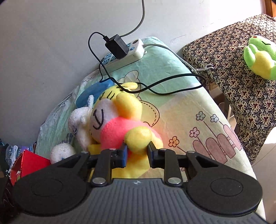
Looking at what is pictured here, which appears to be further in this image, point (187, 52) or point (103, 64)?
point (187, 52)

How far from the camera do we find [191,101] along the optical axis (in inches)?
8.62

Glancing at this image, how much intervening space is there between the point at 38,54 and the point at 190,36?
667 millimetres

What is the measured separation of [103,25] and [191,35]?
38.1cm

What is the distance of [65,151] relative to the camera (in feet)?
0.86

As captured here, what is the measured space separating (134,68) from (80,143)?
0.819ft

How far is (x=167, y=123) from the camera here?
0.738 ft

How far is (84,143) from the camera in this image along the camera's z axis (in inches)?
9.27

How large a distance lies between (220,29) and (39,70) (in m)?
0.88

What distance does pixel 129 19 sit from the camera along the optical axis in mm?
386

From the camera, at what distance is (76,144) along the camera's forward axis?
0.33 m

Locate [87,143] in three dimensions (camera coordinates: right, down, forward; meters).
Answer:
(-0.098, 0.062, 0.235)

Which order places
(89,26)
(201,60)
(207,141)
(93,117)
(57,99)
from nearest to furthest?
(207,141)
(93,117)
(89,26)
(201,60)
(57,99)

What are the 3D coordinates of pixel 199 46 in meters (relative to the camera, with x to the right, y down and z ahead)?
(0.267, -0.281, 0.454)

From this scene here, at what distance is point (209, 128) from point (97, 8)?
485 millimetres

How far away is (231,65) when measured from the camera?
33.5 cm

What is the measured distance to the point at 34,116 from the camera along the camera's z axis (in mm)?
583

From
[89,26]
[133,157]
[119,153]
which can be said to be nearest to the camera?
[119,153]

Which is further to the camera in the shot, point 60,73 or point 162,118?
point 60,73

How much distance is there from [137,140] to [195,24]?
579 millimetres

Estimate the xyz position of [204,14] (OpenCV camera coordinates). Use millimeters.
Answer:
(299, -438, 392)

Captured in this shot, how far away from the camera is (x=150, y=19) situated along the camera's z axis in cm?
39.8

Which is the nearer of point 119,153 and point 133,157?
point 119,153
